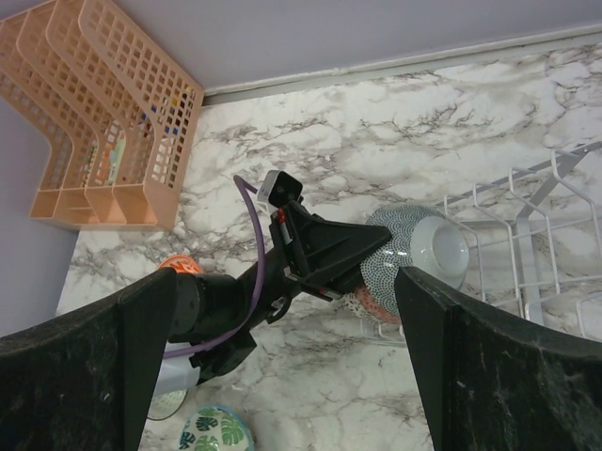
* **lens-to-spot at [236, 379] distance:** 0.571 meters
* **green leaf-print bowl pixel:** [212, 434]
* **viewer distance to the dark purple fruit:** not in this picture
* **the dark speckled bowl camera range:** 0.316 meters
